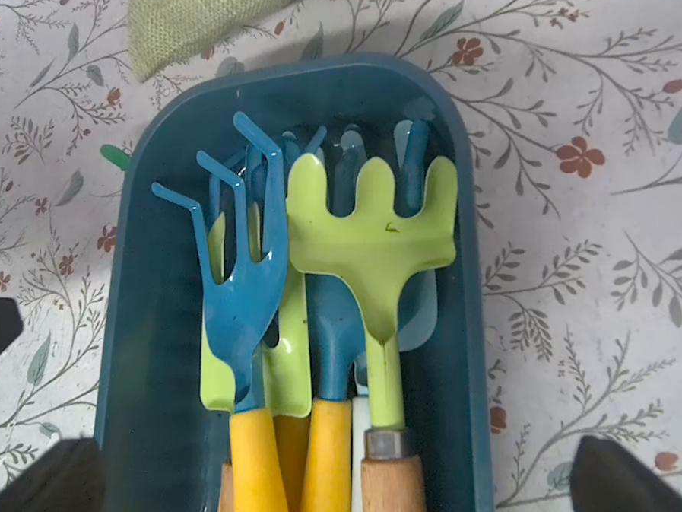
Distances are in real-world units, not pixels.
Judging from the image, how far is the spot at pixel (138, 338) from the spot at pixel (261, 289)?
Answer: About 69mm
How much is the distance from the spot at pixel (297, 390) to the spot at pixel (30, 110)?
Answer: About 302mm
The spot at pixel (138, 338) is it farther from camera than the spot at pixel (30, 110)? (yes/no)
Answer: No
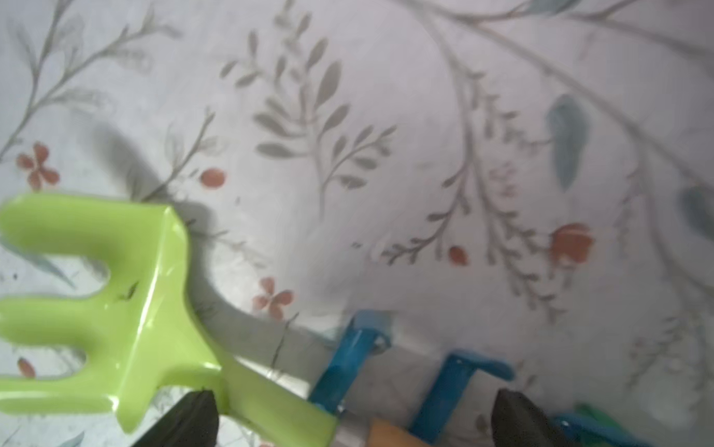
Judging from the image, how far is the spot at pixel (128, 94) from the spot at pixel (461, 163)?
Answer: About 100mm
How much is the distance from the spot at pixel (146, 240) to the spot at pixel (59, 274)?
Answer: About 39mm
